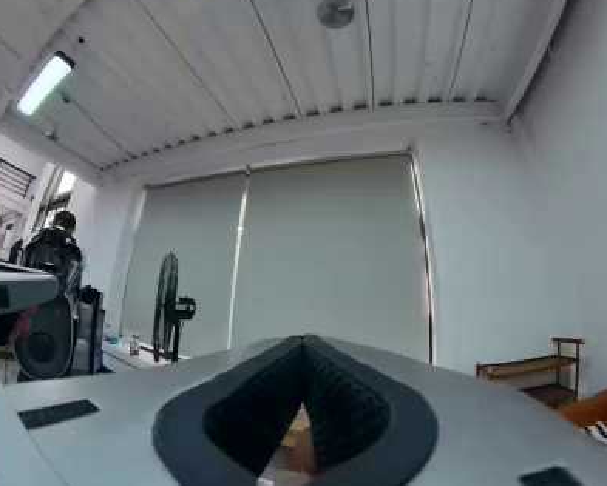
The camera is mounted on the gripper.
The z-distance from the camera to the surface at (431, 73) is 1493 mm.
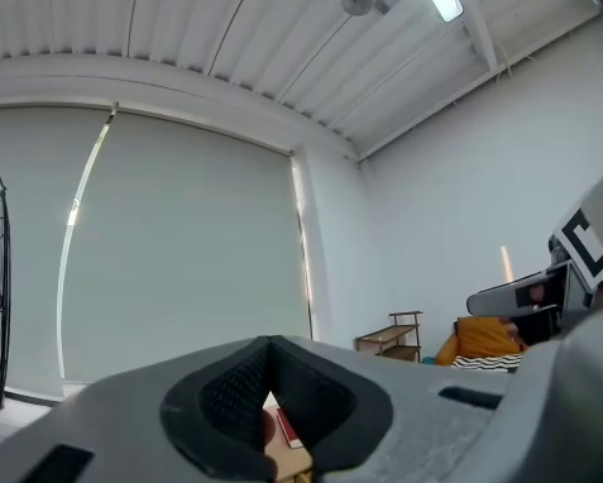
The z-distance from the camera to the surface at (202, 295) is 1050 mm.
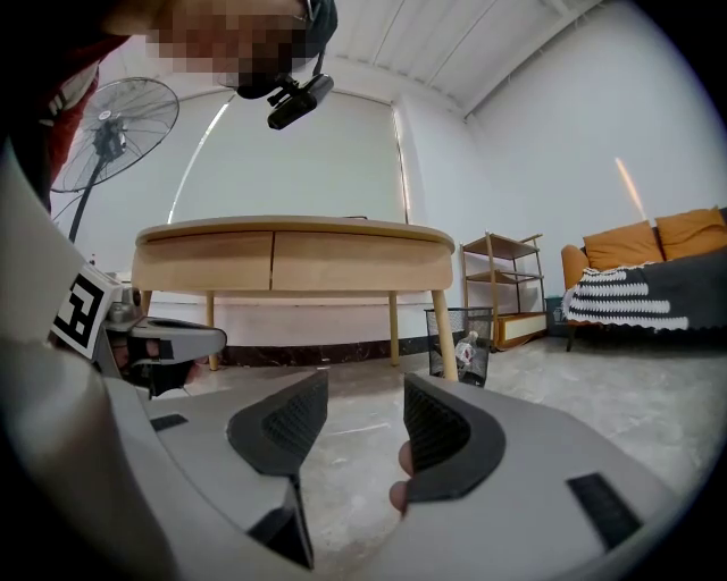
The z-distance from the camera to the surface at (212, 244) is 271 mm.
